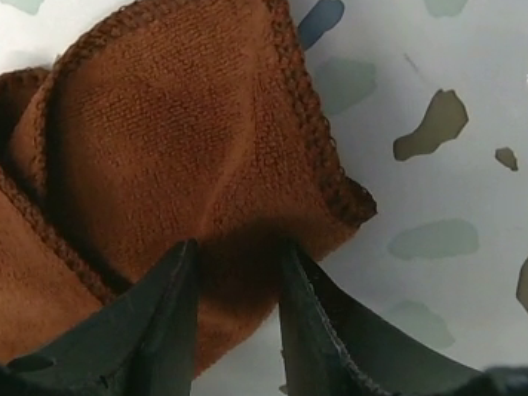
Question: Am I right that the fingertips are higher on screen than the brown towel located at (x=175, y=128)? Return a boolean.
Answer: False.

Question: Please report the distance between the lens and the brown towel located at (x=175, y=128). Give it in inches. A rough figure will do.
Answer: 6 inches.

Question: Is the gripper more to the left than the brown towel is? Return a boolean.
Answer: False

